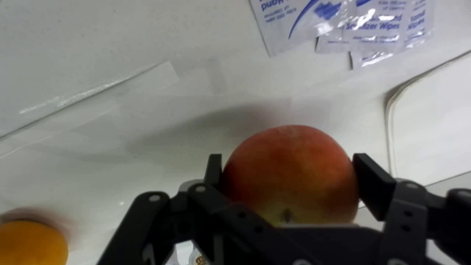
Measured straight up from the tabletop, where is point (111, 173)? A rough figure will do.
Its height is 0 centimeters.
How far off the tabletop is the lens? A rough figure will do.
It's 16 centimeters up.
